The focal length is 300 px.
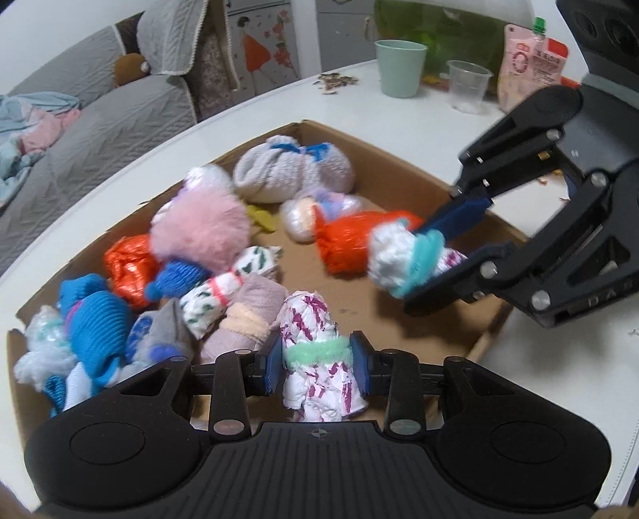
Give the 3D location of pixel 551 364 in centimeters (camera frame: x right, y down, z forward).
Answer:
(15.4, 6.8, 14.6)

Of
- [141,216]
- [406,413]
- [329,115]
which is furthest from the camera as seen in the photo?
[329,115]

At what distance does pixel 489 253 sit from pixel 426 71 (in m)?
0.443

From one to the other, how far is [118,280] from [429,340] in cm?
20.5

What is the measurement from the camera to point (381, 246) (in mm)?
134

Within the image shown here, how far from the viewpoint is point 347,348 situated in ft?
0.457

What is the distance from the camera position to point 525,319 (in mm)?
168

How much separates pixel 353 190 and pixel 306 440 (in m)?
0.217

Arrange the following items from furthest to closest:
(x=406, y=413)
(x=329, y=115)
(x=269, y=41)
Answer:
(x=269, y=41) > (x=329, y=115) > (x=406, y=413)

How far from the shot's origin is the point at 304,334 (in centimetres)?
14.0

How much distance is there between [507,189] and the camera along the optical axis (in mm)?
131

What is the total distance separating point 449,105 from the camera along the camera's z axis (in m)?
0.374

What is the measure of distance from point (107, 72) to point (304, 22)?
0.985 m

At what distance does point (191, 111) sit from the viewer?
3.042 ft

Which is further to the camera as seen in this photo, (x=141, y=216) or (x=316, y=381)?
(x=141, y=216)

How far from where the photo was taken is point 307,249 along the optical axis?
21.2cm

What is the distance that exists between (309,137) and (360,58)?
1.209 metres

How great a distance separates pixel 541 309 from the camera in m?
0.079

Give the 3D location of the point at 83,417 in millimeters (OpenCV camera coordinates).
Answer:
(-56, 37, 47)

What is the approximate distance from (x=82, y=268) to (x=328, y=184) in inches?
7.82

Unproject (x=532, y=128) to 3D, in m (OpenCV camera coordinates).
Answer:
(0.107, -0.067, 0.113)

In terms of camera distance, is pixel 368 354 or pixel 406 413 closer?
pixel 406 413

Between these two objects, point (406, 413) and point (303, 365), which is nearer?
point (406, 413)
